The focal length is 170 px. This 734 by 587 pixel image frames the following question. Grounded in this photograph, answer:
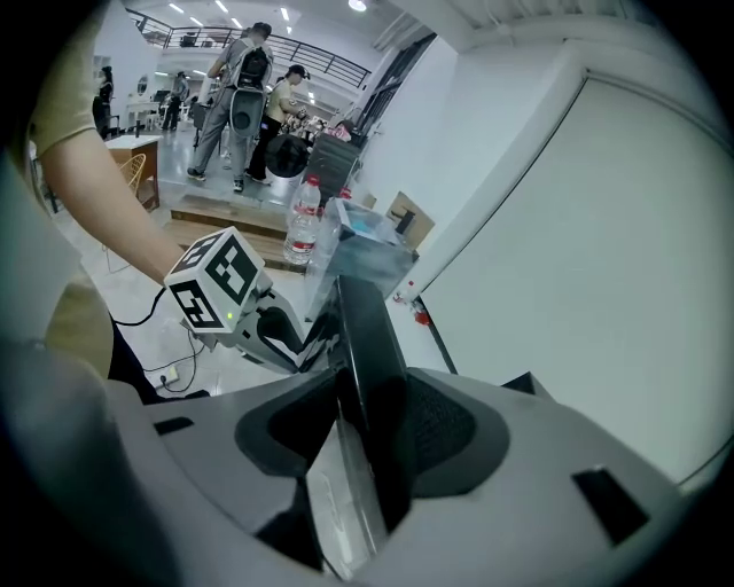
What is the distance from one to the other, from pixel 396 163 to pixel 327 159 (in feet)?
2.495

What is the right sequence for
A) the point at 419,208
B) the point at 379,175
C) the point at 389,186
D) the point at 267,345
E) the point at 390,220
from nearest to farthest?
the point at 267,345, the point at 419,208, the point at 390,220, the point at 389,186, the point at 379,175

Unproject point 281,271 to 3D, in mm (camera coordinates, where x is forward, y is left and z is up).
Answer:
(1460, 800, 140)

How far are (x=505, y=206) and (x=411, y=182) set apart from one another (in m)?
0.744

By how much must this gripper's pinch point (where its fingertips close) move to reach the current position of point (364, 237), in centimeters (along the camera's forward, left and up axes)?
(73.2, 2.4, 29.4)

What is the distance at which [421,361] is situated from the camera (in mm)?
1053

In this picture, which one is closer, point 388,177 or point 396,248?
point 396,248

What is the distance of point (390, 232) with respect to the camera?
1.123 meters

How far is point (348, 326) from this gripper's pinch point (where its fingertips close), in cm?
2.9

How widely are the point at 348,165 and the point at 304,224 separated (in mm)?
1035

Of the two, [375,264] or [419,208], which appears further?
[419,208]

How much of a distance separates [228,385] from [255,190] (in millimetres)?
2117

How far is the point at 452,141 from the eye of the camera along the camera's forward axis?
906 millimetres

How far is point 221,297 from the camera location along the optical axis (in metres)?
0.129

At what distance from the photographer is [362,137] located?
83.41 inches

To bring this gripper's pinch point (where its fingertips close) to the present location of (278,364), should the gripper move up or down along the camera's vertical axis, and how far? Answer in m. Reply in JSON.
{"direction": "down", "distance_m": 0.047}

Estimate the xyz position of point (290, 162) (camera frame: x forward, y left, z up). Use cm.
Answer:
(157.6, 87.9, 137.6)

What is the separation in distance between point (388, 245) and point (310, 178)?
113.8 centimetres

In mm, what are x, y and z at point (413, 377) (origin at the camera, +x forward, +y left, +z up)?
(99, -27, -57)

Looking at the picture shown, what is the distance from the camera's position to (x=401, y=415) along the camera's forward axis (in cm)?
9.6

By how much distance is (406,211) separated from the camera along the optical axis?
112.7cm

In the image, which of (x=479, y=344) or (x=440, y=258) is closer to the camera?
(x=479, y=344)

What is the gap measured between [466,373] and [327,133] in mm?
2388

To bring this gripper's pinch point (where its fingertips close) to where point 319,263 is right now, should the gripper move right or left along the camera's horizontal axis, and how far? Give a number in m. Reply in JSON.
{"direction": "left", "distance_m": 0.323}

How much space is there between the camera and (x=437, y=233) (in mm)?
969

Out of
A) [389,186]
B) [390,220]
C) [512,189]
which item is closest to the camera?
[512,189]

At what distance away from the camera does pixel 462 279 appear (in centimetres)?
100.2
